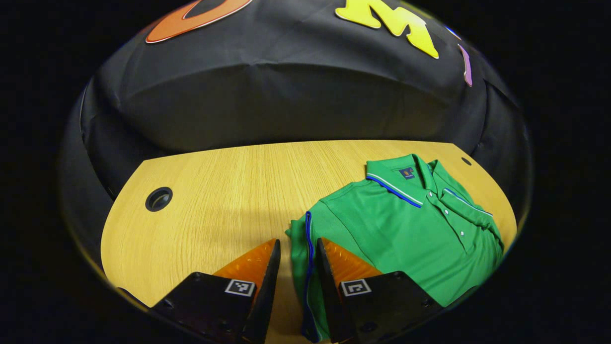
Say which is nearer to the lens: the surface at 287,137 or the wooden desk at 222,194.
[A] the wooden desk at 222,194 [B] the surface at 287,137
A
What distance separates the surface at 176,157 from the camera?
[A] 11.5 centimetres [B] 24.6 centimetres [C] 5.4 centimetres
B
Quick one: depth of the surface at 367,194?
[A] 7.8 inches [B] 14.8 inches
A
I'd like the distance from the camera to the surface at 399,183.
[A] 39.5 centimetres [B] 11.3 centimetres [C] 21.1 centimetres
C
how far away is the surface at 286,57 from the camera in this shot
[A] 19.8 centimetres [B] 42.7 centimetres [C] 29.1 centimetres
A
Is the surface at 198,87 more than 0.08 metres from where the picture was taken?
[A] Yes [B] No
A
